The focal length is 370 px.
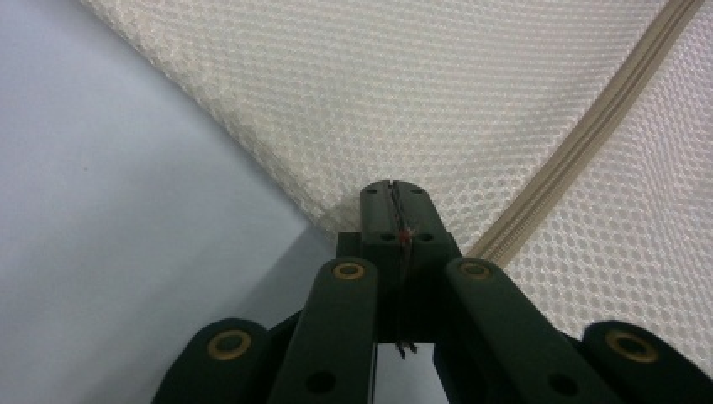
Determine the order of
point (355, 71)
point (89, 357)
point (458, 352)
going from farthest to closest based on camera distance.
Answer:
point (355, 71)
point (89, 357)
point (458, 352)

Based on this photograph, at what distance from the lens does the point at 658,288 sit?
10.6 cm

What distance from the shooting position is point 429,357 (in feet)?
0.326

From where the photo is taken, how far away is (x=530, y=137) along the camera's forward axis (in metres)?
0.119

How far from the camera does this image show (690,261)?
122mm

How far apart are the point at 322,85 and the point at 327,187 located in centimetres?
3.6

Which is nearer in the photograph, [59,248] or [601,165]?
[59,248]

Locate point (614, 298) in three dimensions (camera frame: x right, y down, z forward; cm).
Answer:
(7.4, 2.7, 10.3)

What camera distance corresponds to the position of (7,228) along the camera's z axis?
0.319 feet

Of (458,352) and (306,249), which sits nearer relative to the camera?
(458,352)

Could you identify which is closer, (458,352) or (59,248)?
(458,352)

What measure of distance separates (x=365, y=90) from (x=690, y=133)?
0.453ft

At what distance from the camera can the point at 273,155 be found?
0.105m

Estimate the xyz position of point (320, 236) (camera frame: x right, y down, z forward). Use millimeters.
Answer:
(-10, 9, 98)

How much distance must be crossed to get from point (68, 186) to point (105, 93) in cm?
3.1

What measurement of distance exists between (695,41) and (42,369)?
0.265 meters

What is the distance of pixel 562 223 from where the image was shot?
4.23 inches

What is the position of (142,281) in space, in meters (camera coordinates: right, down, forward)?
(-0.058, 0.022, 0.099)

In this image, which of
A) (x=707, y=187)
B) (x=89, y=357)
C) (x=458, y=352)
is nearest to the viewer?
(x=458, y=352)

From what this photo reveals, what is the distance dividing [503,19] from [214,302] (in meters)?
0.148

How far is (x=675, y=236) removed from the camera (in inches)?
4.99

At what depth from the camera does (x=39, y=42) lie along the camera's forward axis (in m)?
0.113
